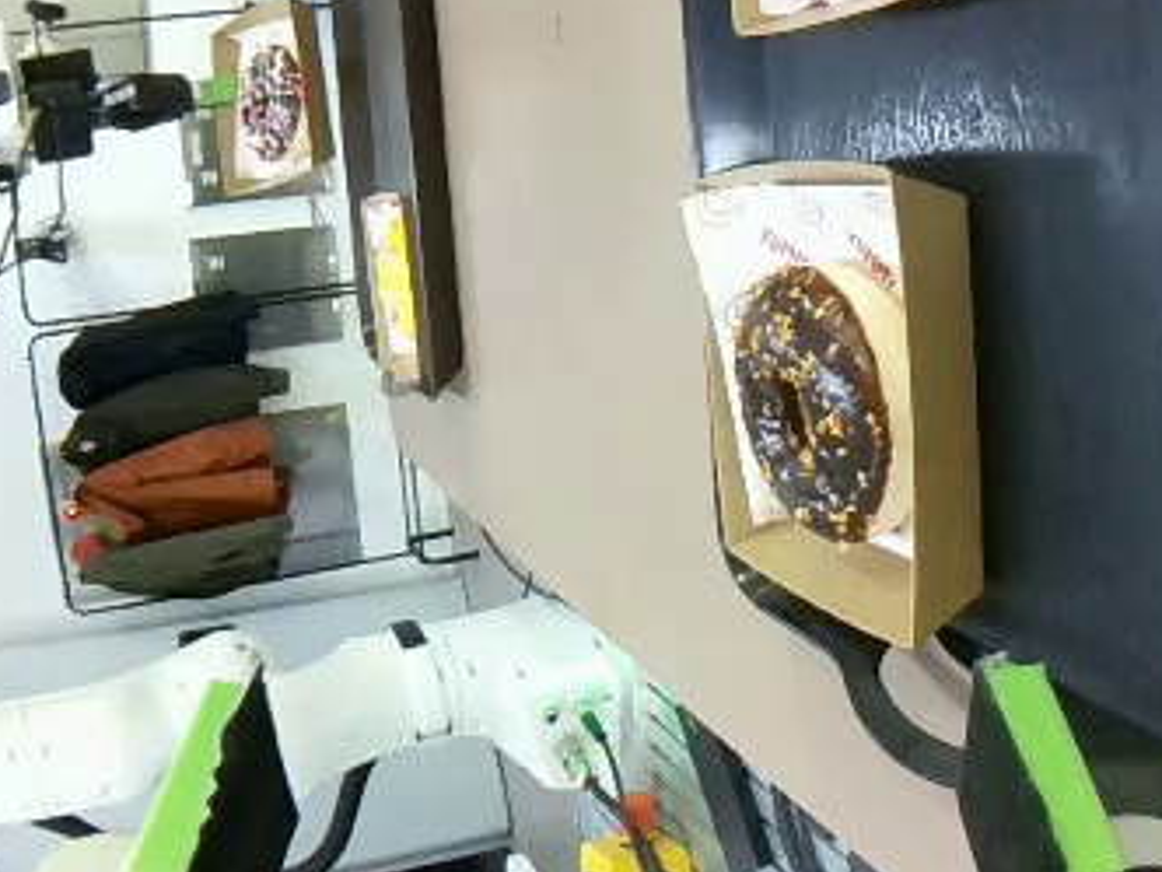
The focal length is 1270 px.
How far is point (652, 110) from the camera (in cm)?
58.2
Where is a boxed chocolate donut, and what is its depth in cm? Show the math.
Position in the image: (838, 274)
Edges: (823, 166), (844, 621)
Size in pixels = √((844 - 823)² + (621 - 166)²) = 455 px
True size ≈ 15.0 cm
Depth = focal length × true size / size in pixels = 1270 × 15.0 / 455 = 41.9 cm
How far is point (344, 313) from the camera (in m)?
4.484
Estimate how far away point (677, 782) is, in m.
1.031
